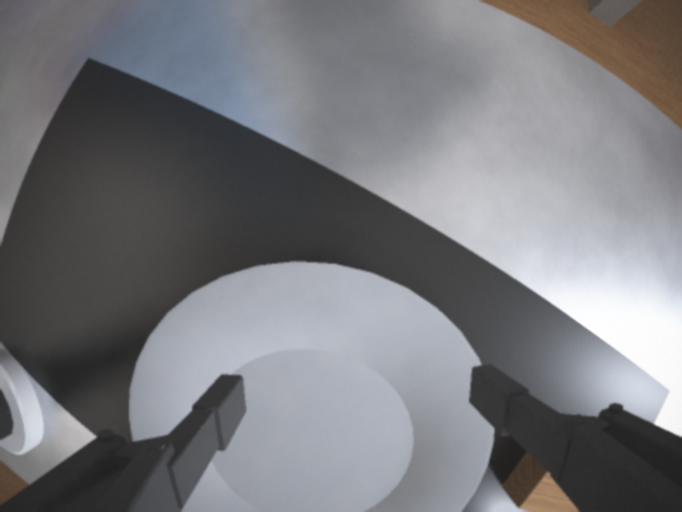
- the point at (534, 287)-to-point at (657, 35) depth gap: 35 inches.
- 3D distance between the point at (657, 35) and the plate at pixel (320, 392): 97 inches.
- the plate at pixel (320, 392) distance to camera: 7 inches.
